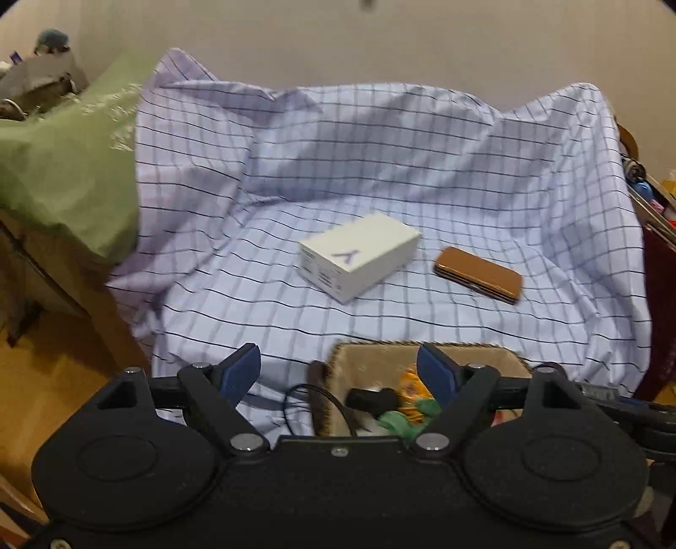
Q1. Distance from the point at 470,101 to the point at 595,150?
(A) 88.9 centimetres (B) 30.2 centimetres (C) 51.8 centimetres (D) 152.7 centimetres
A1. (B) 30.2 centimetres

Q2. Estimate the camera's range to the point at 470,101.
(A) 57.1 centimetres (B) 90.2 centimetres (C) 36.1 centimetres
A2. (A) 57.1 centimetres

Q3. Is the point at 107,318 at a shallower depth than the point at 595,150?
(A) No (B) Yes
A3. (A) No

